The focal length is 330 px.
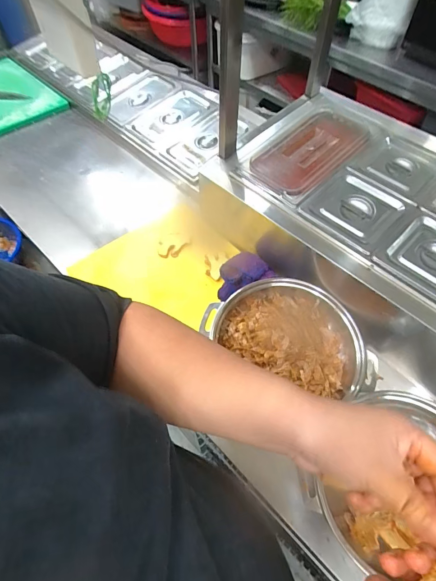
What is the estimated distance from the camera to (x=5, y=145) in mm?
1170

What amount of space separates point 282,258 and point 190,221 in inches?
9.99

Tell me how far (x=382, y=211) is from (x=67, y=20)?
0.749 meters

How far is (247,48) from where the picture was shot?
222.4 cm

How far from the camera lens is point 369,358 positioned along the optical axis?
2.033 ft

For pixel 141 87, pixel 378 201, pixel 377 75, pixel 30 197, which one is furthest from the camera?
pixel 377 75

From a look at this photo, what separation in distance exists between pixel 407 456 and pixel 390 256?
0.439 m

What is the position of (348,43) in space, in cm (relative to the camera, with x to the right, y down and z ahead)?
(70.5, -131.9, 181.4)

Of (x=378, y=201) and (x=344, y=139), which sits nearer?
(x=378, y=201)

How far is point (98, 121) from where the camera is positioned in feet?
3.812

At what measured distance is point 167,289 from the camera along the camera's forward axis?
2.562 ft

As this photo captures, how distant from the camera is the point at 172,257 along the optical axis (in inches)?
32.21

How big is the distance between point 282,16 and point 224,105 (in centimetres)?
176.7

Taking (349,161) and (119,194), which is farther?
(119,194)

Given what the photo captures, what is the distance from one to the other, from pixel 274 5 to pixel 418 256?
225.3cm

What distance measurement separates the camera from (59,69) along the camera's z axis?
4.250 feet

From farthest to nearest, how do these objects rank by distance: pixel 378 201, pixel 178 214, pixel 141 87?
pixel 141 87
pixel 178 214
pixel 378 201

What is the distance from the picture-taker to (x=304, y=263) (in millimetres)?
757

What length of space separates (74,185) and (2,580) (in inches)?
41.05

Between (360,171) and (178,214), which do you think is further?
(178,214)

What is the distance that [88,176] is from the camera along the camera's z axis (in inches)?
41.79

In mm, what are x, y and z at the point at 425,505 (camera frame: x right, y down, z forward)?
(151, 157, 225)

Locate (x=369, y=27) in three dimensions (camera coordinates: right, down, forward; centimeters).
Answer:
(77.8, -133.5, 172.5)
